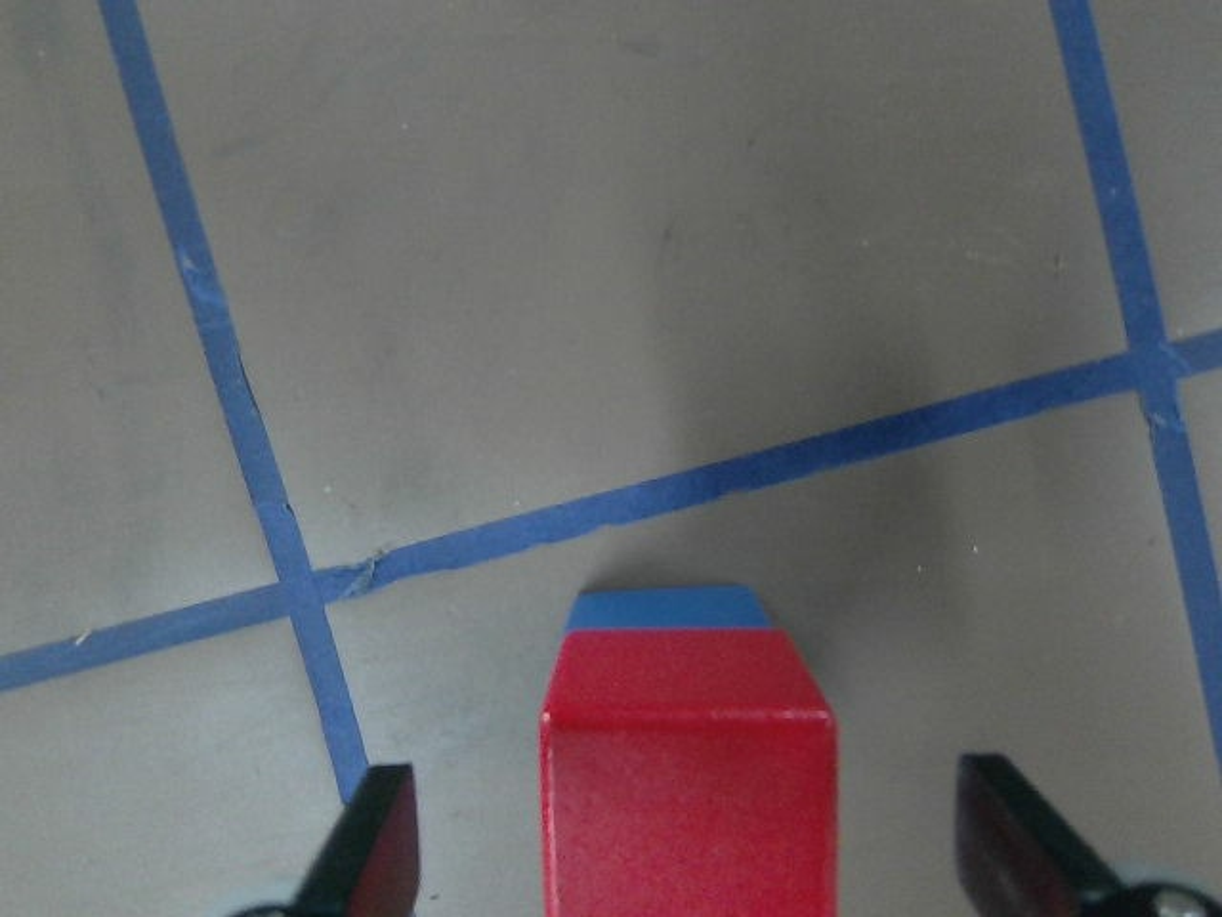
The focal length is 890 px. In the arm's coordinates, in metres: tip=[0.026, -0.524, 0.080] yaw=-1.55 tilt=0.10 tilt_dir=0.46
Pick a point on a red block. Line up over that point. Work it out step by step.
Red block: at (690, 740)
Going straight down, the gripper lands at: (680, 778)
Gap right in the image ≈ 0.001 m
Gap up in the image ≈ 0.011 m
Image right, in the arm's axes = (cos(yaw), sin(yaw)) = (cos(-1.55), sin(-1.55)) = (0.021, -1.000)
Image up, in the arm's axes = (-sin(yaw), cos(yaw)) = (1.000, 0.021)
Move = gap right × image right + gap up × image up = 0.001 × (0.021, -1.000) + 0.011 × (1.000, 0.021) = (0.011, -0.001) m
Goal = tip + move = (0.026, -0.524) + (0.011, -0.001) = (0.037, -0.525) m
Distance to move = √(0.011² + (-0.001)²) = 0.011 m
Lined up before moving (within 0.02 m)? 0.011 < 0.02, so yes
